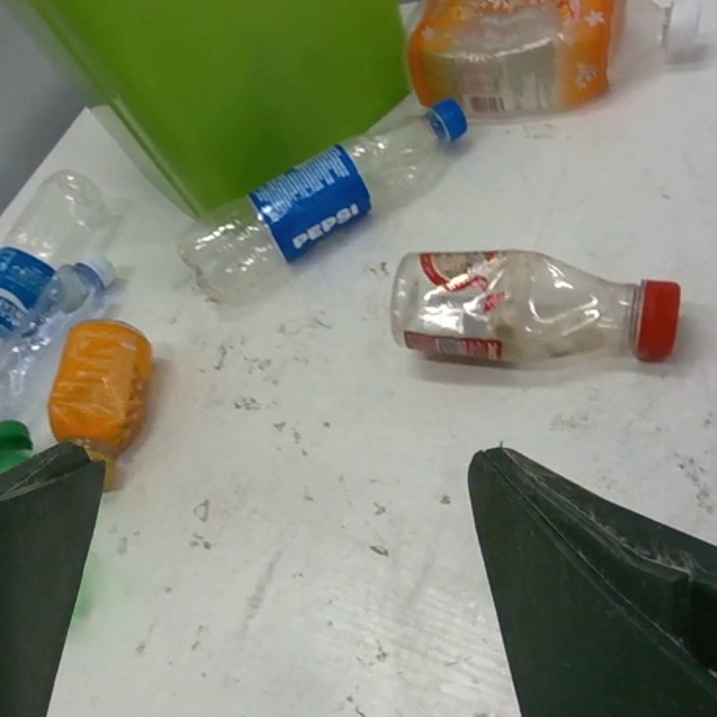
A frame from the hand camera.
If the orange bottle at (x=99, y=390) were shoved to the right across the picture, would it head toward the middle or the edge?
The middle.

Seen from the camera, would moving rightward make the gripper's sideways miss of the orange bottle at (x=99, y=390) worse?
Yes.

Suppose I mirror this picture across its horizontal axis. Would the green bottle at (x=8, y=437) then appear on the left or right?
Left.

